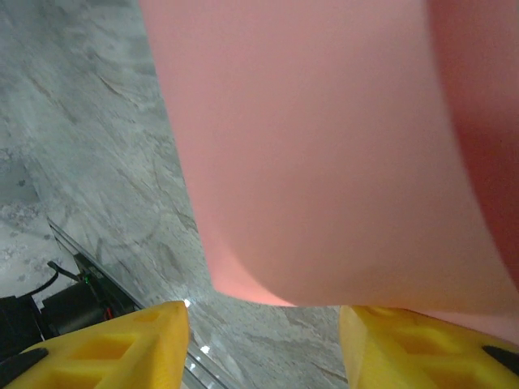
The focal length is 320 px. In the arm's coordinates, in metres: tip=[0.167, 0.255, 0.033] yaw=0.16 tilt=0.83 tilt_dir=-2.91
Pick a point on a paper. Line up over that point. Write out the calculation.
Paper: at (324, 146)
Going straight down, the gripper lands at: (297, 289)
Gap right in the image: about 0.005 m
Gap up in the image: about 0.050 m
Image right, in the arm's axes = (cos(yaw), sin(yaw)) = (cos(0.16), sin(0.16)) = (0.987, 0.159)
Image up, in the arm's axes = (-sin(yaw), cos(yaw)) = (-0.159, 0.987)
Move = gap right * image right + gap up * image up = 0.005 * (0.987, 0.159) + 0.050 * (-0.159, 0.987) = (-0.003, 0.050) m
Target = tip + move = (0.167, 0.255) + (-0.003, 0.050) = (0.164, 0.305) m
Distance to move = sqrt((-0.003)^2 + 0.050^2) = 0.050 m
Lined up already (within 0.02 m)? 0.050 >= 0.02, so no
